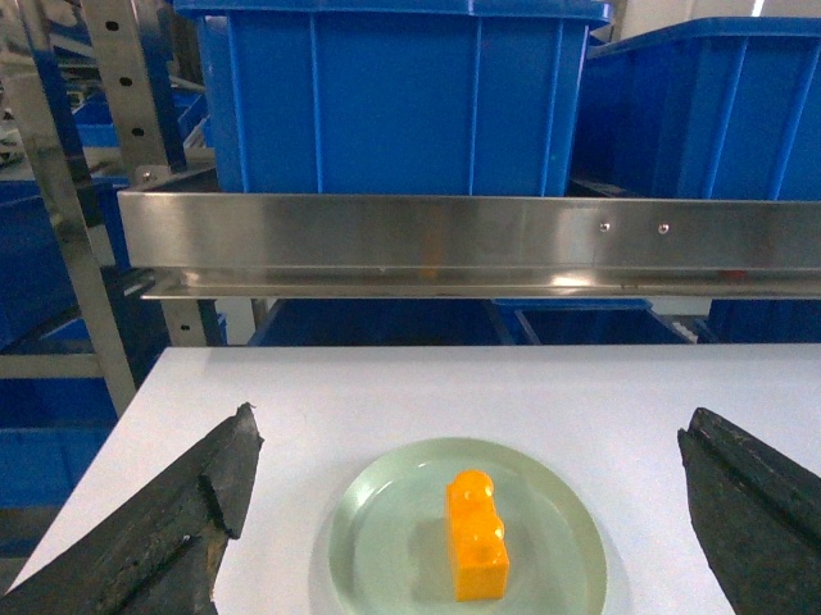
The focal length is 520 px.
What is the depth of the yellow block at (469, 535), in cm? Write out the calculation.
Actual size ~ 3.5 cm
Edge pixels: (448, 539), (503, 531)
Apparent size = sqrt((503 - 448)**2 + (539 - 531)**2) = 56 px
Distance = focal length * actual size / apparent size = 520 * 3.5 / 56 = 32.5 cm
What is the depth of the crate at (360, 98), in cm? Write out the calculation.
Actual size ~ 31.3 cm
Edge pixels: (209, 98), (576, 98)
Apparent size = 576 - 209 = 367 px
Distance = focal length * actual size / apparent size = 520 * 31.3 / 367 = 44.3 cm
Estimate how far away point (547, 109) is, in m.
0.440
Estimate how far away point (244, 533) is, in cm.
36.9
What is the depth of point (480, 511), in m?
0.324
